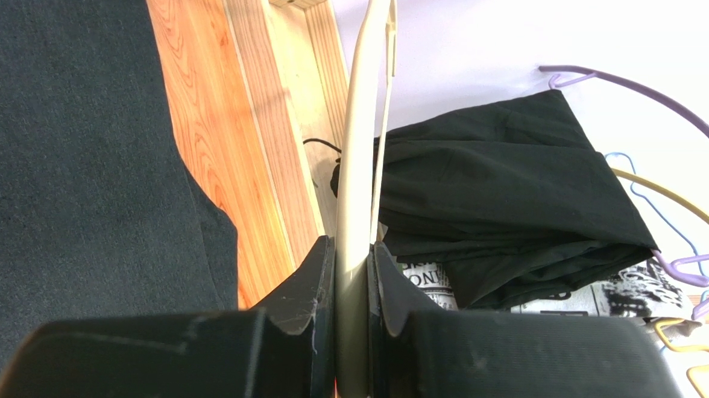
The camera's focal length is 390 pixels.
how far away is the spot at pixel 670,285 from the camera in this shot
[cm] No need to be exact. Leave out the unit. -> 38
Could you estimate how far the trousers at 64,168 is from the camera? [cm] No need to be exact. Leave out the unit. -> 24
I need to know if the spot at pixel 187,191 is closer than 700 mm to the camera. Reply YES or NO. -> YES
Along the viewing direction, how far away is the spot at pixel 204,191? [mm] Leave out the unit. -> 395
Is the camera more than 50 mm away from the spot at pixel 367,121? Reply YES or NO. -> YES
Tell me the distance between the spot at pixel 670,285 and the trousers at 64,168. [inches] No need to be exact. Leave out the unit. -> 21
